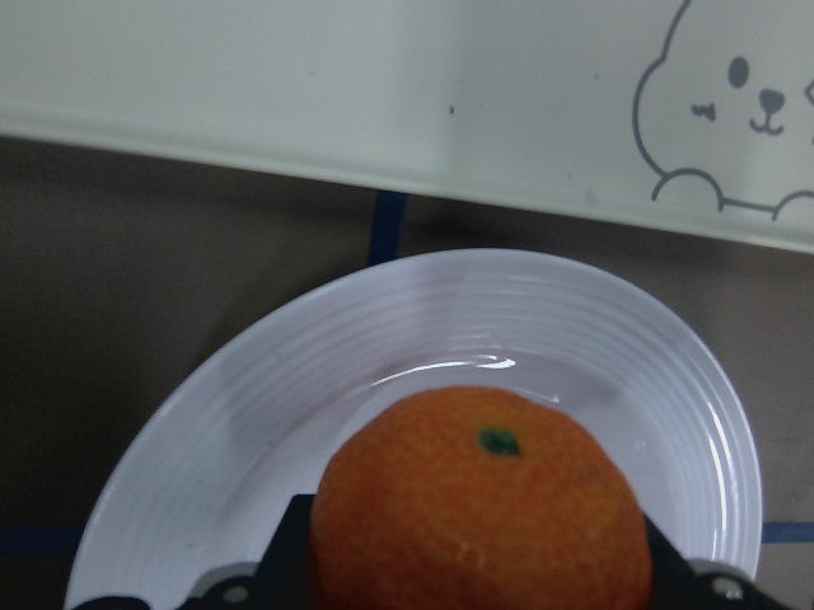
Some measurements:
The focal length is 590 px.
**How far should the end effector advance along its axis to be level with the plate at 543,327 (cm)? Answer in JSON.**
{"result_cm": 1.9}

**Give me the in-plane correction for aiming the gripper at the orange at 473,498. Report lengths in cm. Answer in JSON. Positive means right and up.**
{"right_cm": 0.1, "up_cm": 2.2}

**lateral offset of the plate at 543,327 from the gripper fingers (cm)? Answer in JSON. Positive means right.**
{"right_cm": 2.7}

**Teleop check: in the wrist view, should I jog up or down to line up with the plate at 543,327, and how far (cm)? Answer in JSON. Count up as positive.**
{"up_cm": 5.0}

